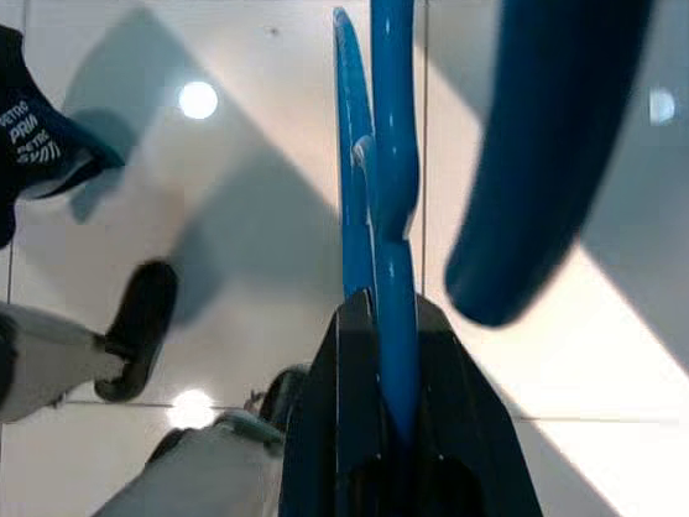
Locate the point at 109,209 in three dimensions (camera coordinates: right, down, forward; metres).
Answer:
(-0.333, -0.070, 0.704)

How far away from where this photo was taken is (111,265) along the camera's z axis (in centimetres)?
70.2

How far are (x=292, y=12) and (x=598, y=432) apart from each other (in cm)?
71.6

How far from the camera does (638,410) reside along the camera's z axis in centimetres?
67.7

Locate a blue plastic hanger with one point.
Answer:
(379,134)

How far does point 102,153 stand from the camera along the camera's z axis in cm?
68.9

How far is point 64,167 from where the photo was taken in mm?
605

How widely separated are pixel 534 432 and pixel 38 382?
23.28 inches

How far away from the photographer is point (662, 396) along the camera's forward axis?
2.227 ft

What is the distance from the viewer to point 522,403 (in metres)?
0.68

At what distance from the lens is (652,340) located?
684 millimetres

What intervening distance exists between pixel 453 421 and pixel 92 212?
2.434 feet

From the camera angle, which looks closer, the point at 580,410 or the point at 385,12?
the point at 385,12

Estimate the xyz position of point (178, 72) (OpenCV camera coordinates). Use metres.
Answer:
(-0.239, -0.268, 0.709)

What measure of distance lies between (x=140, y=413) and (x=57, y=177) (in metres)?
0.33

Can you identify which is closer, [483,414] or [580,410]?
[483,414]

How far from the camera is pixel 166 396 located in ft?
2.28
